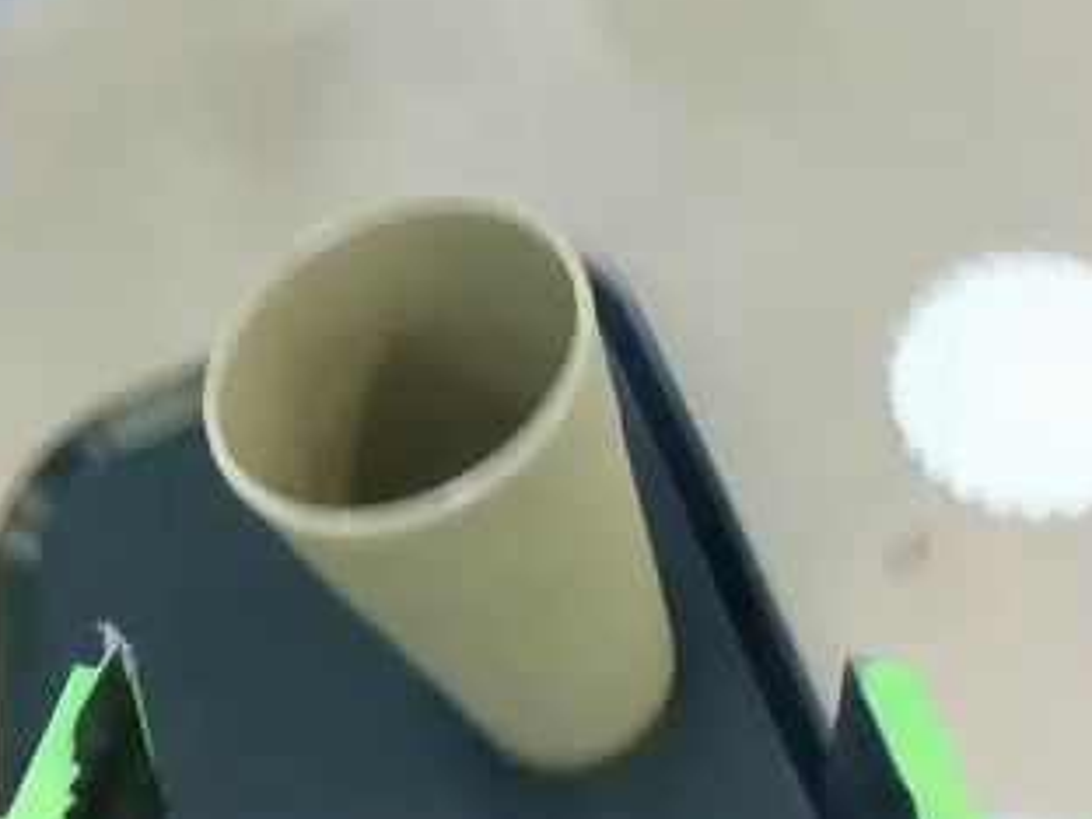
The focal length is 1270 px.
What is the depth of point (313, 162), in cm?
57.1
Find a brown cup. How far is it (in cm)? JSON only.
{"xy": [411, 397], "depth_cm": 33.0}
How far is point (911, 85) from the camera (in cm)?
48.7
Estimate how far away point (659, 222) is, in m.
0.48
